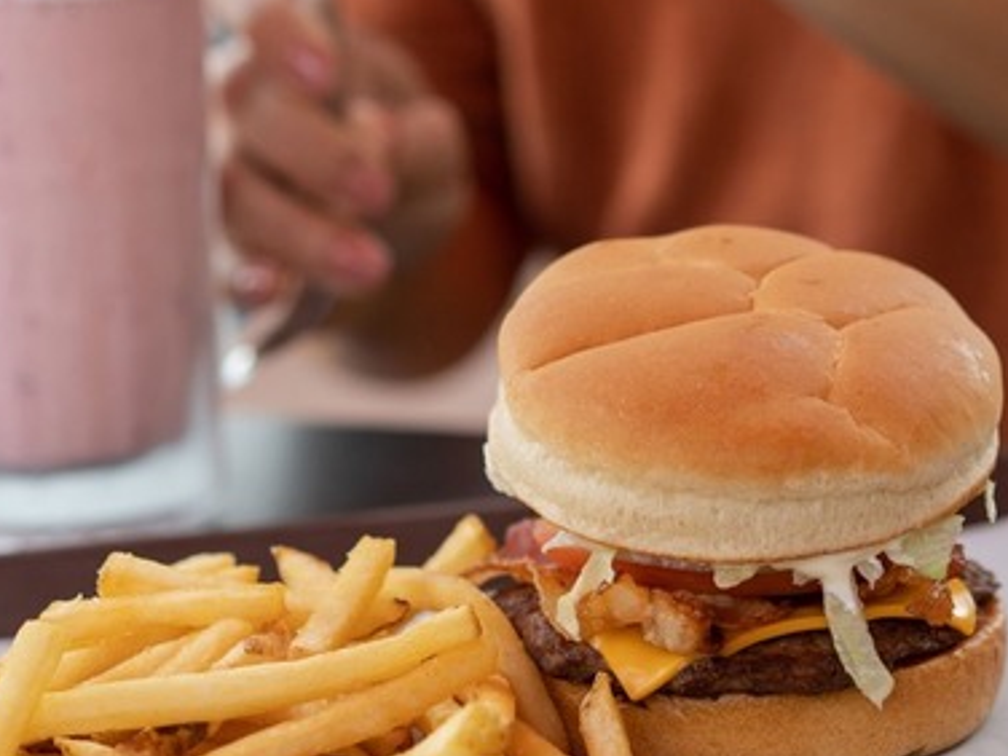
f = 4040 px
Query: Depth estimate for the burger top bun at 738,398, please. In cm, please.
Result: Its depth is about 83.5 centimeters.
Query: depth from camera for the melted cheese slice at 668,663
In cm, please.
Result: About 83.5 centimeters.
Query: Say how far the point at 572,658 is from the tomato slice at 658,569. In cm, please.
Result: That's roughly 2.6 centimeters.
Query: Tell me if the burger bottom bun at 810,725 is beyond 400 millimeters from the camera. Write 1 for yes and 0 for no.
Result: 1
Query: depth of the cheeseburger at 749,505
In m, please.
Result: It's roughly 0.828 meters from the lens.
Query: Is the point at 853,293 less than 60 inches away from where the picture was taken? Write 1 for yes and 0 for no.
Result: 1
